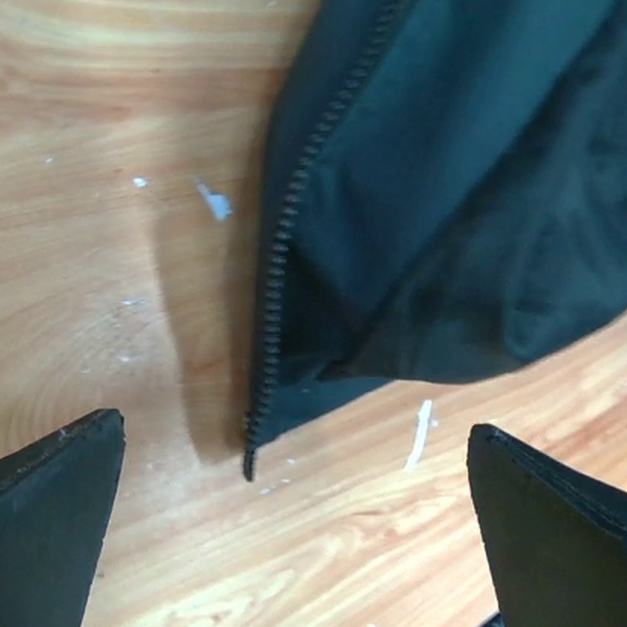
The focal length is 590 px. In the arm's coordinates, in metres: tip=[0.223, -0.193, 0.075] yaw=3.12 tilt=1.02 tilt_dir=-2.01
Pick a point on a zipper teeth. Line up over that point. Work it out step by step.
Zipper teeth: pixel (271, 306)
Going straight down, the gripper lands at: (186, 412)
Gap right in the picture ≈ 0.014 m
Gap up in the picture ≈ 0.035 m
Picture right, in the arm's axes = (cos(yaw), sin(yaw)) = (cos(3.12), sin(3.12)) = (-1.000, 0.022)
Picture up, in the arm's axes = (-sin(yaw), cos(yaw)) = (-0.022, -1.000)
Move = gap right × picture right + gap up × picture up = 0.014 × (-1.000, 0.022) + 0.035 × (-0.022, -1.000) = (-0.015, -0.035) m
Target = tip + move = (0.223, -0.193) + (-0.015, -0.035) = (0.208, -0.228) m
Length of the move = √((-0.015)² + (-0.035)²) = 0.038 m
Lined up before the move (within 0.02 m)? 0.038 ≥ 0.02, so no
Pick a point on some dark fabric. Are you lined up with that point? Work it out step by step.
Dark fabric: pixel (495, 187)
Going straight down, the gripper lands at: (186, 412)
Gap right in the picture ≈ 0.066 m
Gap up in the picture ≈ 0.073 m
Picture right, in the arm's axes = (cos(yaw), sin(yaw)) = (cos(3.12), sin(3.12)) = (-1.000, 0.022)
Picture up, in the arm's axes = (-sin(yaw), cos(yaw)) = (-0.022, -1.000)
Move = gap right × picture right + gap up × picture up = 0.066 × (-1.000, 0.022) + 0.073 × (-0.022, -1.000) = (-0.068, -0.072) m
Target = tip + move = (0.223, -0.193) + (-0.068, -0.072) = (0.155, -0.265) m
Length of the move = √((-0.068)² + (-0.072)²) = 0.099 m
Lined up (within 0.02 m)? 0.099 ≥ 0.02, so no
